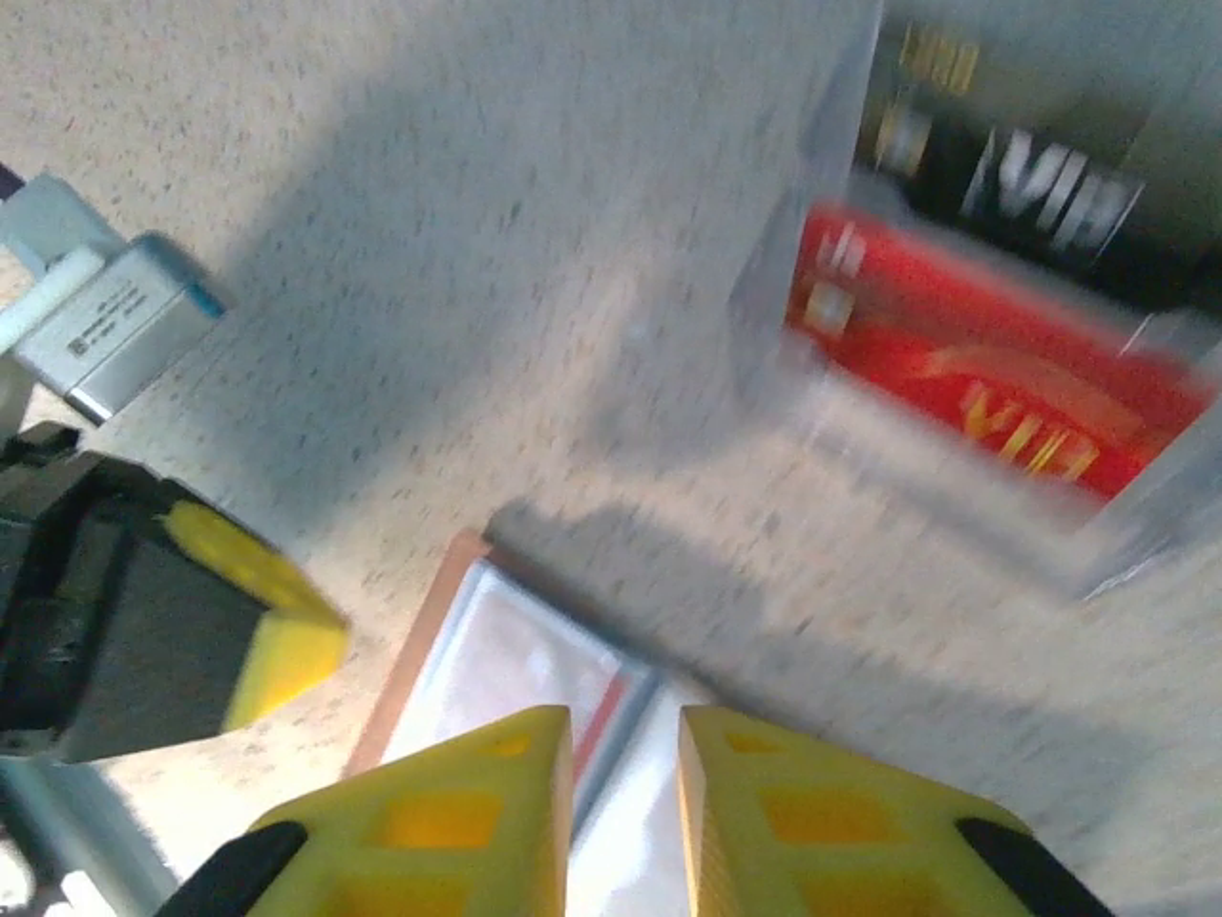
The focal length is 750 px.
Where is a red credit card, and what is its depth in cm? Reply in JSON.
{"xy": [978, 352], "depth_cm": 16.2}
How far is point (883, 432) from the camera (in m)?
0.203
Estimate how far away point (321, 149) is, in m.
0.293
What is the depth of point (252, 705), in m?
0.195
